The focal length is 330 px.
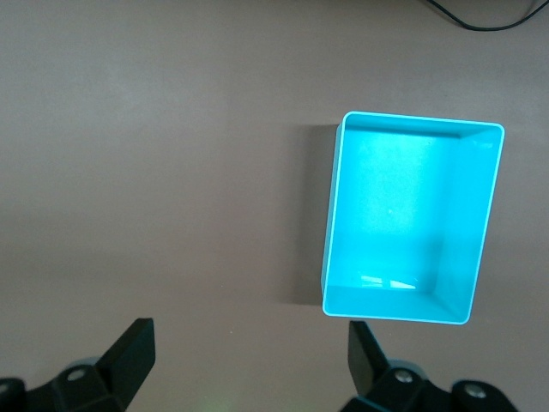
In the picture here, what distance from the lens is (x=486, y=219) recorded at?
0.518 m

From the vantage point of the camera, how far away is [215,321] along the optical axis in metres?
0.652

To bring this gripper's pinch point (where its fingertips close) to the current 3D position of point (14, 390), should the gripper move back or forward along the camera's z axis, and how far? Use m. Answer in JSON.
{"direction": "back", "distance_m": 0.066}

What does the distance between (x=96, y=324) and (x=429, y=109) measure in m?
0.750

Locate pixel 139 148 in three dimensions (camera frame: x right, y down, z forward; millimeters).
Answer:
(-247, -105, 595)

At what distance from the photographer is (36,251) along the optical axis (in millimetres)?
628

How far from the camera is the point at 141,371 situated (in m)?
0.135

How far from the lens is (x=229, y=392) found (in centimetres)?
68.0

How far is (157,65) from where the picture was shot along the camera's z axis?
0.571m

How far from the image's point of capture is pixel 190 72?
1.880ft

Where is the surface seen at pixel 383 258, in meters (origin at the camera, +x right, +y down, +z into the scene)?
(0.205, 0.098, 0.633)

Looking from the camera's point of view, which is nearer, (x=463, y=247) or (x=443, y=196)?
(x=463, y=247)

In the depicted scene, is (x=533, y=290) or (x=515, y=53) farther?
(x=533, y=290)

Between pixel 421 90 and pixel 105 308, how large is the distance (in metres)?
0.718

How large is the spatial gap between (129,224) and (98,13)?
0.367 m

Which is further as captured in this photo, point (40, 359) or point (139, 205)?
point (40, 359)

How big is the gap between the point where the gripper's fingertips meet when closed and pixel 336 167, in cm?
39.7

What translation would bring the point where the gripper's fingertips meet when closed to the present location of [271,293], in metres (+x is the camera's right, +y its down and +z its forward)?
(0.001, 0.106, 0.479)

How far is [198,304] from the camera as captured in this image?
2.120 ft

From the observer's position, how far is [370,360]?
0.115 meters

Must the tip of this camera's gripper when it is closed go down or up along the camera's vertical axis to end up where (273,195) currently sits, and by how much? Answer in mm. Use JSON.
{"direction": "up", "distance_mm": 82}

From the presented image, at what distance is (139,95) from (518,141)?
26.82 inches

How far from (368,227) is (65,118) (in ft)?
1.913

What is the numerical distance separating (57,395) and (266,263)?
538 mm

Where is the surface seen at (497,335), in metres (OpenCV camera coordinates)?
(0.442, 0.255, 0.657)
